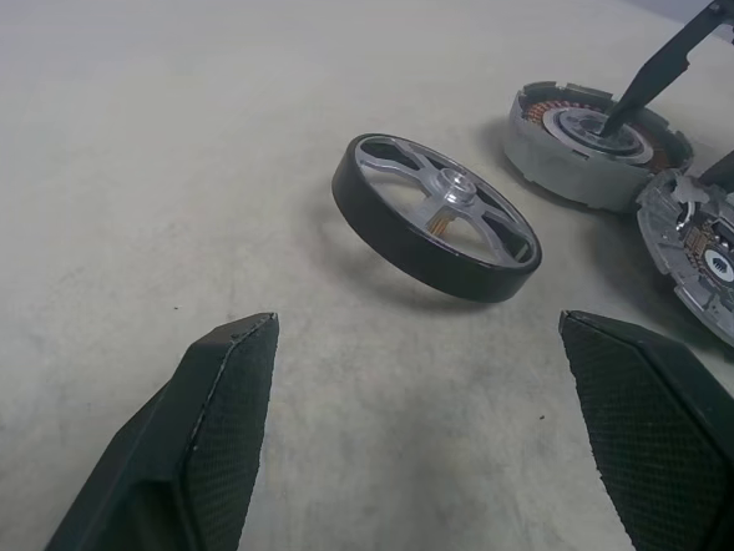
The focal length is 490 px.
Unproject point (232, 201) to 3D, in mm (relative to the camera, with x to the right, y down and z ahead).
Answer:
(-43, -24, 159)

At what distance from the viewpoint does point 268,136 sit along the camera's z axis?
7.45 inches

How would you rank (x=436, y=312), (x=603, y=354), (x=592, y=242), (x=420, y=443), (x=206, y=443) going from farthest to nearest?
(x=592, y=242), (x=436, y=312), (x=420, y=443), (x=603, y=354), (x=206, y=443)

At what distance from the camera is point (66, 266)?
12.7 cm

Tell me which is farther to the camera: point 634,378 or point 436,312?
point 436,312

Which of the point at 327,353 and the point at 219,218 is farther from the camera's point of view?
the point at 219,218

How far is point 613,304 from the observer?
0.159 metres

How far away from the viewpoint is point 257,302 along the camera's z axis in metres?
0.131

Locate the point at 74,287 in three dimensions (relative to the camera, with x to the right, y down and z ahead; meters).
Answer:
(-0.074, 0.003, 0.122)

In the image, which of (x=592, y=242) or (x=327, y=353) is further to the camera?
(x=592, y=242)

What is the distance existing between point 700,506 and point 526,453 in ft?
0.180

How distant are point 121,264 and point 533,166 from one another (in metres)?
0.156

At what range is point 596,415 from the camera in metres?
0.088

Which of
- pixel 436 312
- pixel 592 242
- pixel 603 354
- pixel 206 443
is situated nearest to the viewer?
pixel 206 443

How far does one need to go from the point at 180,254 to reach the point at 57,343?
0.128ft

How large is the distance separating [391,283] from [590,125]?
131 mm

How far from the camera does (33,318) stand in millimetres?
114

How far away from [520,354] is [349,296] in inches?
1.96

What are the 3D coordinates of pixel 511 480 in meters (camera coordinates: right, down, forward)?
(0.032, 0.045, 0.106)

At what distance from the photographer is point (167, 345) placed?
115 millimetres

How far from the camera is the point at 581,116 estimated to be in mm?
215

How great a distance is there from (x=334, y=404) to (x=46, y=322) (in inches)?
2.77

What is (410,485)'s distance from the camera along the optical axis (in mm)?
102
